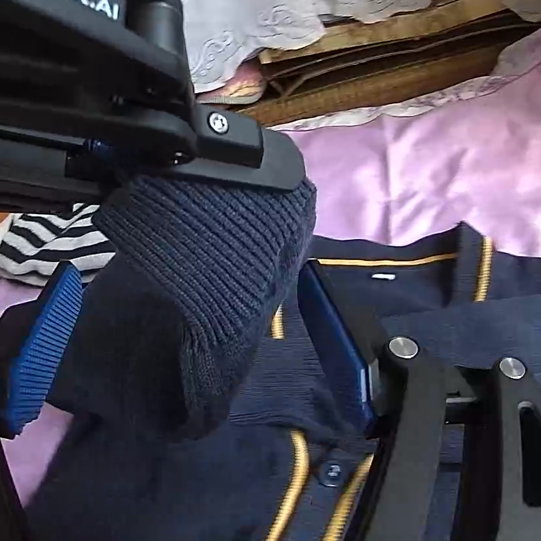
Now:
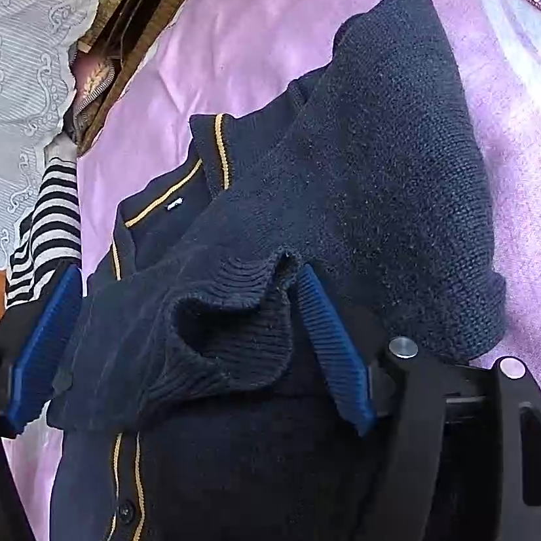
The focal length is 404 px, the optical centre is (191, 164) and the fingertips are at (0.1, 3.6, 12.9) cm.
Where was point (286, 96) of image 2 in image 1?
out of view
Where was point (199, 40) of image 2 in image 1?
[441, 155]
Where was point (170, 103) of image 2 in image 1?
[383, 183]
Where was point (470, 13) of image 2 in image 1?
out of view
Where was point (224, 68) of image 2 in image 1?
[458, 195]
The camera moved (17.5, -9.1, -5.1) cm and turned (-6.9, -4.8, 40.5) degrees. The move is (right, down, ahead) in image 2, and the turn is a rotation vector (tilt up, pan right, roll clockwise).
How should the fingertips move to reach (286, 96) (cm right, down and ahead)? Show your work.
Same point in image 1: out of view, so can't triangulate
Depth ~ 19.9 cm
Right of the camera ~ 4.8 cm
Down from the camera ~ -3.5 cm
From the fingertips = (right, down, depth) - fingertips = (4.8, -3.5, 19.9) - (0.1, 3.6, 12.9) = (4.7, -7.1, 7.0) cm
Between the fingers? no
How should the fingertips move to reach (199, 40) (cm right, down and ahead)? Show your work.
Same point in image 1: (441, 155)
Lens distortion: too large to triangulate
Depth ~ 34.8 cm
Right of the camera ~ 0.7 cm
Down from the camera ~ -11.1 cm
From the fingertips = (right, down, depth) - fingertips = (0.7, -11.1, 34.8) - (0.1, 3.6, 12.9) = (0.6, -14.7, 21.9) cm
Between the fingers? no
